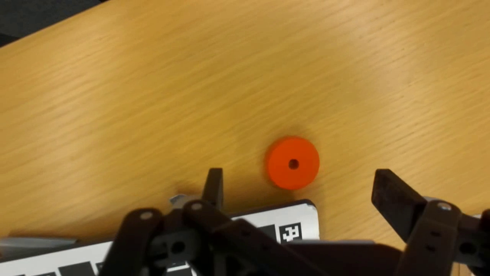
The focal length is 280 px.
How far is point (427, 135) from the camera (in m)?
0.206
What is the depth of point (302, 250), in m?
0.091
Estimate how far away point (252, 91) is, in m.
0.187
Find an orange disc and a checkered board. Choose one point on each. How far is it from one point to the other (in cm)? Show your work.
Orange disc: at (293, 158), depth ≈ 18.9 cm
Checkered board: at (286, 221), depth ≈ 18.7 cm
Offset across the image ≈ 4.2 cm
Depth offset = 18.9 − 18.7 = 0.2 cm
Total distance = √(offset across the image² + depth offset²) = √(4.2² + 0.2²) = 4.2 cm
